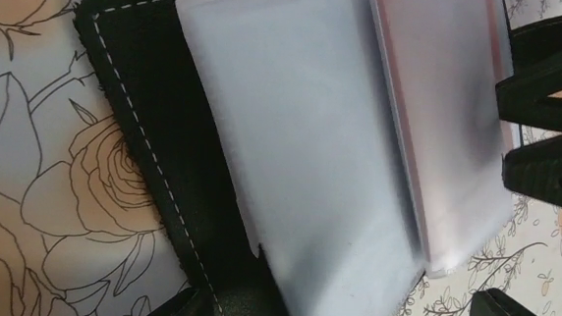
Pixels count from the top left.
The planar move that aligns the end effector with the black card holder at pixel <127, 17> is 0.042 m left and 0.062 m up.
Projected onto the approach axis, the distance from the fingertips to the black card holder at pixel <127, 17> comes to 0.013 m.
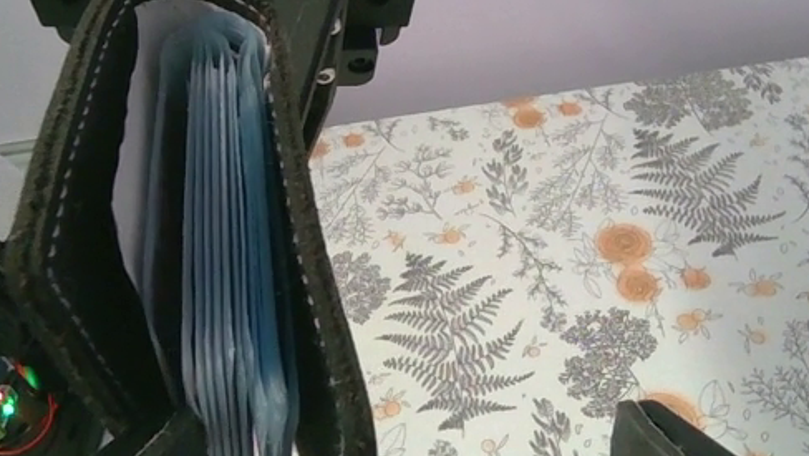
The planar move that aligns the end effector with the card holder at pixel <118, 355> is 0.035 m left and 0.018 m up.
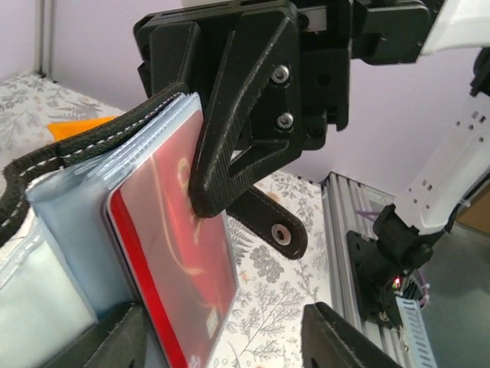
The planar move that aligns the end effector with the red credit card is 0.015 m left and 0.014 m up.
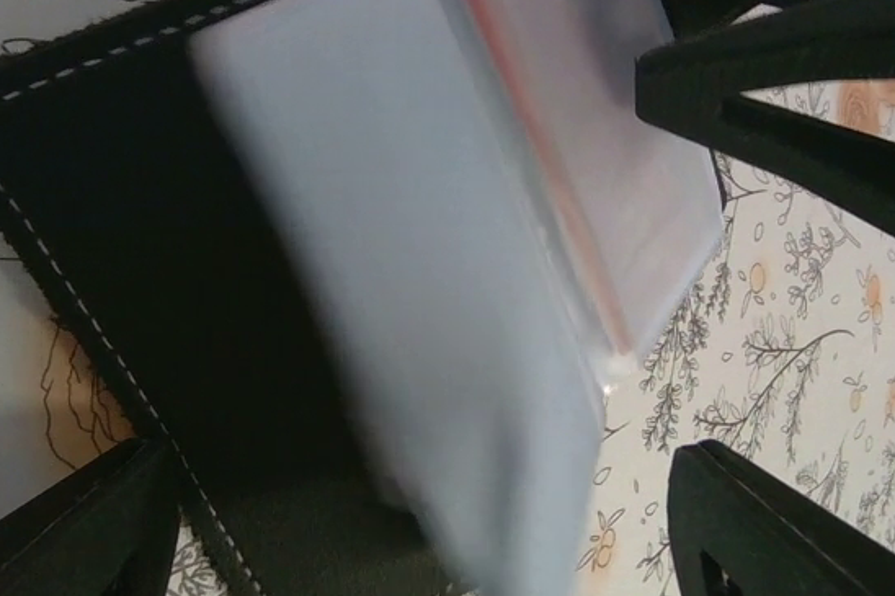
The planar move that aligns the end effector with the card holder at pixel <79, 136> is 0.042 m left and 0.045 m up.
